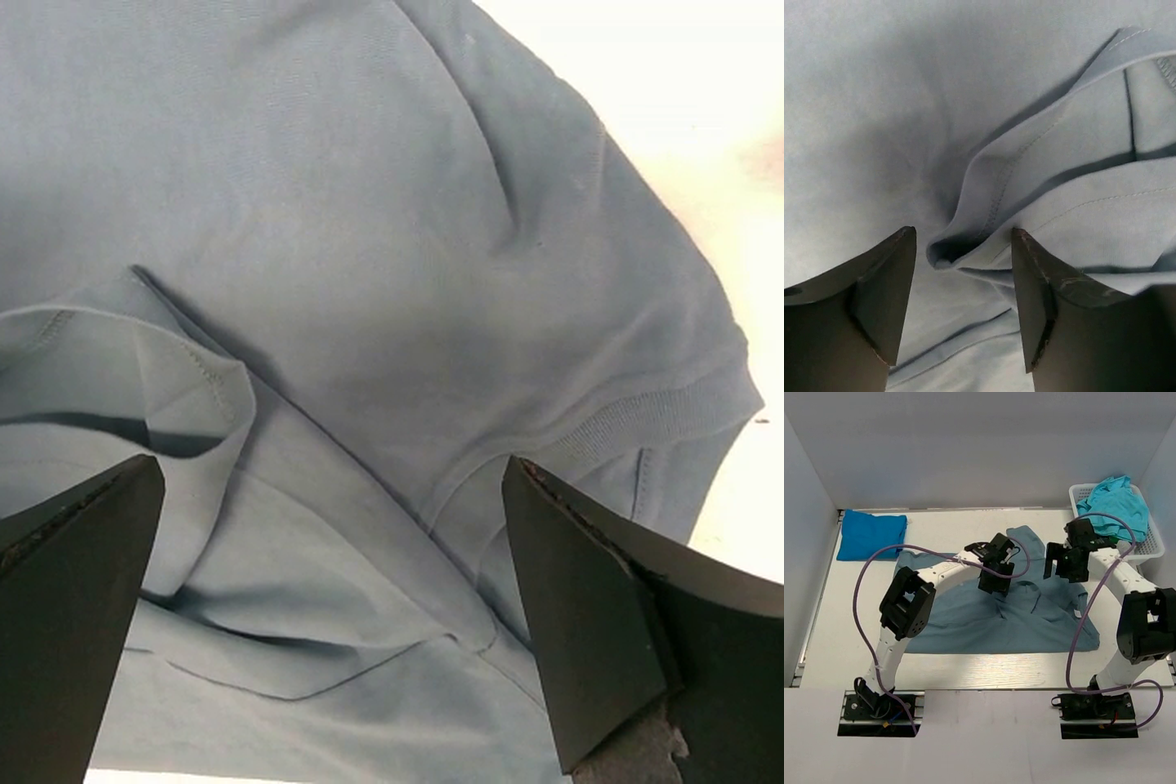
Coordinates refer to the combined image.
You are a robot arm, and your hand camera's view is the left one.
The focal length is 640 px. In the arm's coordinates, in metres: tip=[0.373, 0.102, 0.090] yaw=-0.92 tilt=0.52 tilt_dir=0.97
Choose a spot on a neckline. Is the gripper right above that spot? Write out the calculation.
Neckline: at (603, 428)
Spot straight below the gripper: (378, 369)
Error right in the image: about 0.076 m
Error up in the image: about -0.015 m
Image right, in the arm's axes = (cos(yaw), sin(yaw)) = (cos(-0.92), sin(-0.92)) = (0.606, -0.796)
Image up, in the arm's axes = (-sin(yaw), cos(yaw)) = (0.796, 0.606)
Move = error right * image right + error up * image up = 0.076 * (0.606, -0.796) + (-0.015) * (0.796, 0.606) = (0.034, -0.070) m
Target = tip + move = (0.373, 0.102) + (0.034, -0.070) = (0.407, 0.032) m
Length of the move = sqrt(0.034^2 + (-0.070)^2) = 0.078 m
Lined up (within 0.02 m)? 0.078 >= 0.02, so no
